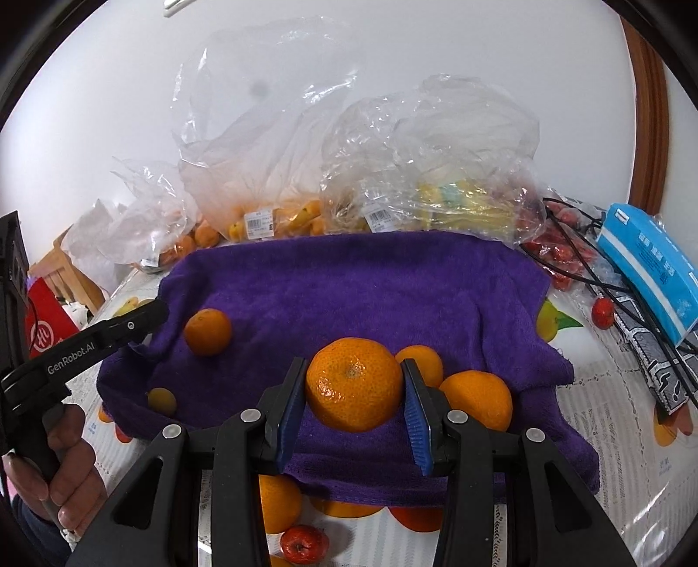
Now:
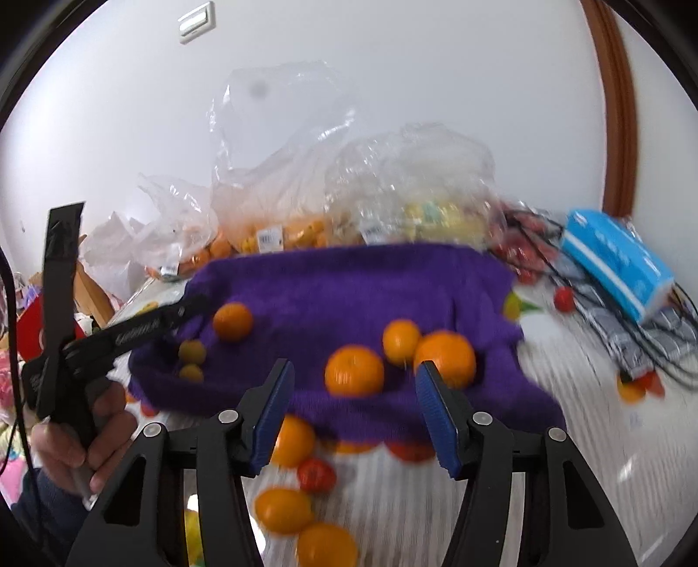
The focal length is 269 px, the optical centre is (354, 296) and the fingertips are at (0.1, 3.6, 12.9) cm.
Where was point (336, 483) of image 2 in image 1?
[328, 552]
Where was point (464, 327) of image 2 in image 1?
[493, 347]
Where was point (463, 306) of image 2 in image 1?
[491, 318]
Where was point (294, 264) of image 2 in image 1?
[285, 255]
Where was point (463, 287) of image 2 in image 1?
[492, 291]
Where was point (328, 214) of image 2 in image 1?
[326, 194]
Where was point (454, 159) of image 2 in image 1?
[486, 131]
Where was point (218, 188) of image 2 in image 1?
[186, 168]
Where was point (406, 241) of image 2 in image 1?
[421, 230]
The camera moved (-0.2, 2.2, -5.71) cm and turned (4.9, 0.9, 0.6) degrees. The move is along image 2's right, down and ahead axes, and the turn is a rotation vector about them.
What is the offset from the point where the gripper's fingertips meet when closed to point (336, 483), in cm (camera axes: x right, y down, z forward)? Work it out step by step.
Same point in image 1: (328, 552)
Lens distortion: too large to triangulate
Depth by eye ~ 13.8 cm
Right of the camera ~ -1.1 cm
Down from the camera ~ 11.6 cm
Offset = (right, down, depth) - fingertips = (-1.1, 11.6, 13.8) - (0.1, 3.6, 12.9) = (-1.2, 8.0, 0.9) cm
Between the fingers? no
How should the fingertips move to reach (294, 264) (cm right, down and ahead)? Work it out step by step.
Same point in image 1: (285, 255)
Lens distortion: small
Corrected for the turn = (285, 255) rotated by (-4.9, -0.9, -0.6) degrees = (281, 279)
Shift in y = 279 - 264 = 15 px
Pixels from centre = 279 - 296 = -17 px
Depth = (focal length * move down - pixels from centre * move ahead) / shift = (269 * 2.2 - (-17) * (-5.71)) / 15 = (591.8 - 97.07) / 15 = 494.73 / 15 = 33.0 cm
Right of the camera ~ -7.5 cm
Down from the camera ~ -4.1 cm
Offset = (right, down, depth) - fingertips = (-7.5, -4.1, 33.0) - (0.1, 3.6, 12.9) = (-7.6, -7.7, 20.1) cm
Between the fingers? no
